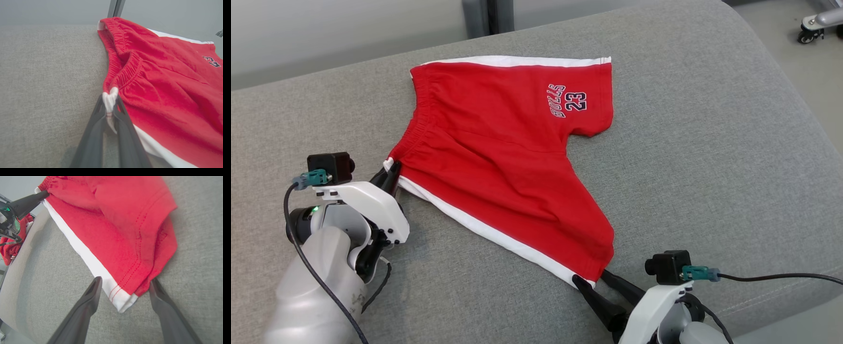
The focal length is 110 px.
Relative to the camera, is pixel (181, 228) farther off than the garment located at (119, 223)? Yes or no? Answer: No
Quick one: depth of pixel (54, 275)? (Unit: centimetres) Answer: 17.7 cm
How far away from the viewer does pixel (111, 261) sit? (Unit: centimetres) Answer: 11.2 cm
